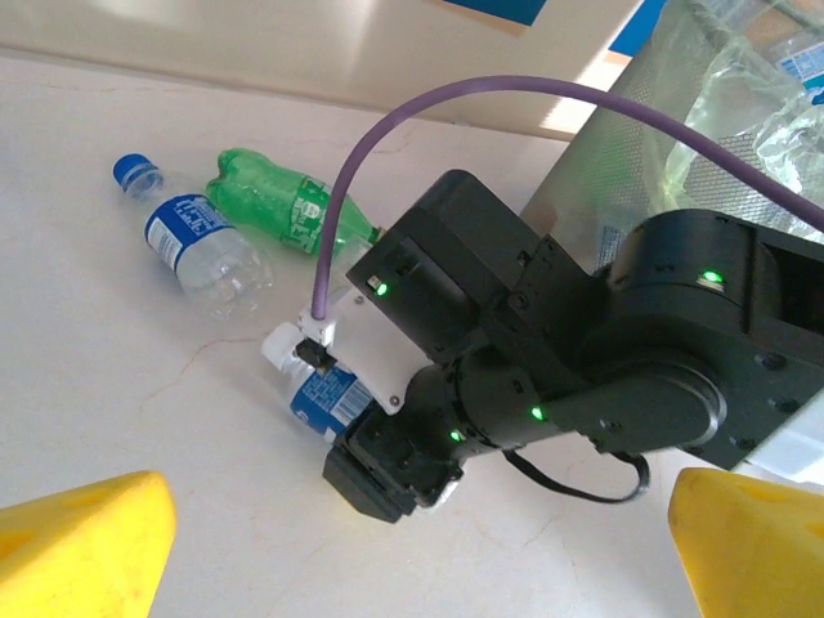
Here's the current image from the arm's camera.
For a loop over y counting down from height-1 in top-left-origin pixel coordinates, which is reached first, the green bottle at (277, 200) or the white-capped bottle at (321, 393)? The white-capped bottle
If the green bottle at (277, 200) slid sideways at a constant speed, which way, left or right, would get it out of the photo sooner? Left
